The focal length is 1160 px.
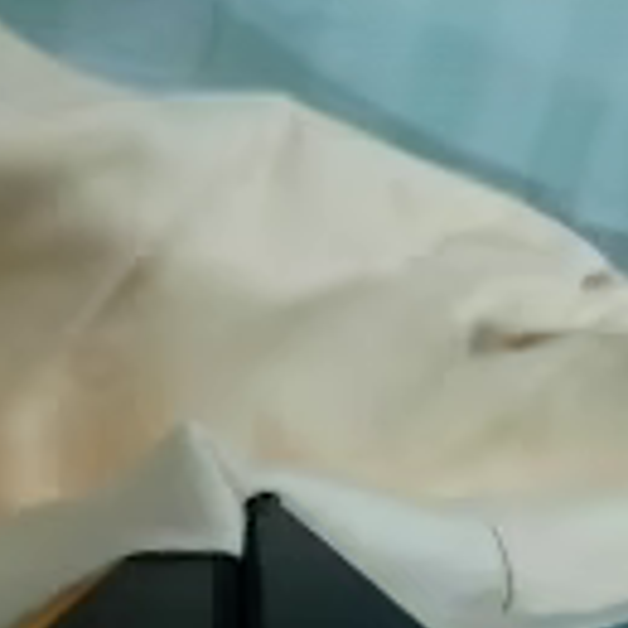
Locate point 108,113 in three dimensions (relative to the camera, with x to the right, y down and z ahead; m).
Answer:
(-0.044, -0.043, 0.250)

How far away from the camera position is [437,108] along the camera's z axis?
1.138 feet

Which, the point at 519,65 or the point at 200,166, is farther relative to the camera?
the point at 519,65

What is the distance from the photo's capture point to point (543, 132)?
39.4 centimetres

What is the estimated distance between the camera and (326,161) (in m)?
0.315

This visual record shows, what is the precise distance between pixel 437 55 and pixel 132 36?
0.112m

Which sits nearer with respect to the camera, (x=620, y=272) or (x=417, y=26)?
(x=417, y=26)

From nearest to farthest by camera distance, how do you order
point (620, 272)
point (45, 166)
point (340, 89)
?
point (45, 166) < point (340, 89) < point (620, 272)

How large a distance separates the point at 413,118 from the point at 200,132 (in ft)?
0.288

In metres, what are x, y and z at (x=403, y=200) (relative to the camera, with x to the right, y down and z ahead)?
(0.026, -0.034, 0.347)

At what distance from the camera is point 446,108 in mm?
351

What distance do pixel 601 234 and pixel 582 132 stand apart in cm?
5.1

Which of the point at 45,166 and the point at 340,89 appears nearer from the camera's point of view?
the point at 45,166

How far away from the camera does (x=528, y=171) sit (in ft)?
1.300

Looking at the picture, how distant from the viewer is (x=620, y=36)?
41.1 cm

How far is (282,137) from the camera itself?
29.7 cm

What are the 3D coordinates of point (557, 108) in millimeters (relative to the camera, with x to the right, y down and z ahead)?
(81, -69, 396)

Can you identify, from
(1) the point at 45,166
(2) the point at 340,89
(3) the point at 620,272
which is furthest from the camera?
(3) the point at 620,272

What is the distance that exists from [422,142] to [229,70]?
8.4cm

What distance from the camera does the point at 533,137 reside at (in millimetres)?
391

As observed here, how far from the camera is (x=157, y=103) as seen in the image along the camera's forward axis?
261 mm

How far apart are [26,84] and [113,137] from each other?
0.024m
